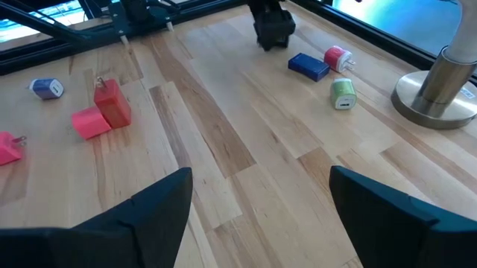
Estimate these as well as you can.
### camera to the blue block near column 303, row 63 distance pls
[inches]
15.8 inches.

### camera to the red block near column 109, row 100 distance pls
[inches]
12.9 inches.

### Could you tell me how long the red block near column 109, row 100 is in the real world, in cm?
6.3 centimeters.

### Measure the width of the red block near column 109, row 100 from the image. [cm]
3.9 centimeters.

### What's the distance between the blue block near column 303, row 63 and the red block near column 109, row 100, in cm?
30.0 centimeters.

